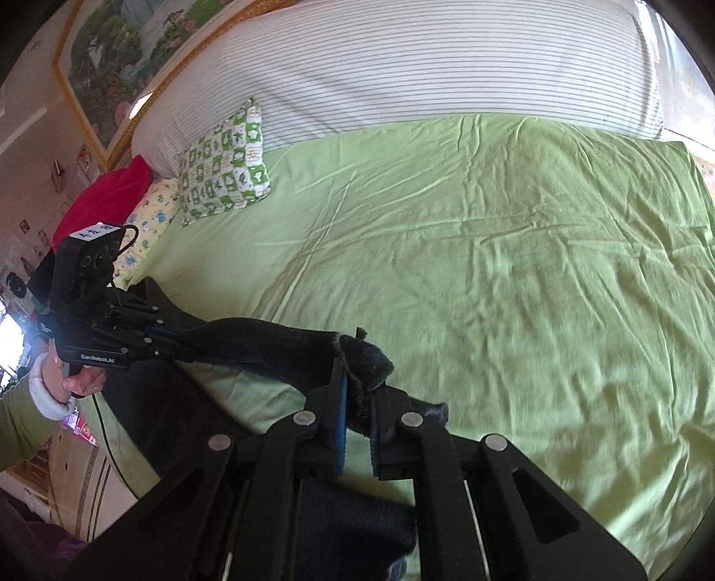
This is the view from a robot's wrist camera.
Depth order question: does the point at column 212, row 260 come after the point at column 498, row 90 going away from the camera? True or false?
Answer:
True
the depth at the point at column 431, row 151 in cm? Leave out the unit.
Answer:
38.2
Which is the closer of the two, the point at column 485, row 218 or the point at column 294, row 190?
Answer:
point at column 485, row 218
